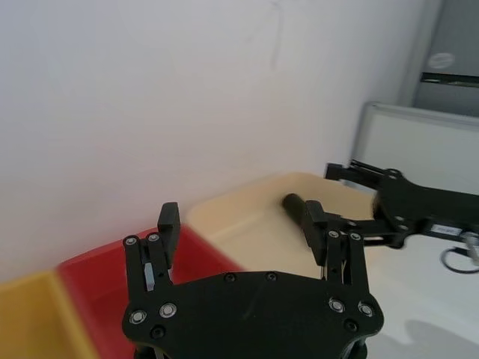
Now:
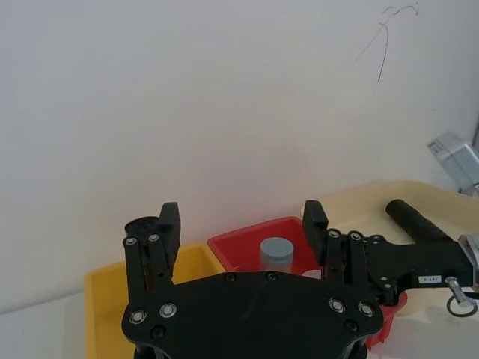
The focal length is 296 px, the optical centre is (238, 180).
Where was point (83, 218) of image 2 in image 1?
out of view
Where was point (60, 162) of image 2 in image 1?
out of view
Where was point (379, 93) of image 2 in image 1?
[273, 77]
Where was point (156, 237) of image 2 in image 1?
on the gripper
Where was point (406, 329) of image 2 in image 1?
hidden
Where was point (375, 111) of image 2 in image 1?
[269, 98]
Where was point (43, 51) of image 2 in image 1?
out of view
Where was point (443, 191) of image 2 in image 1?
[334, 184]
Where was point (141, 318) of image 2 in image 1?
on the gripper
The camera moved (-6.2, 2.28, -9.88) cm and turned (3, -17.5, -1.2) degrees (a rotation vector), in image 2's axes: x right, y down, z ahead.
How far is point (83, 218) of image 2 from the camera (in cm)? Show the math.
Match in image 1: out of view, so can't triangulate
Depth by eye ≈ 44.3 cm
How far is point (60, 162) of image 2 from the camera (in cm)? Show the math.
Match in image 1: out of view, so can't triangulate
Depth by eye ≈ 39.9 cm
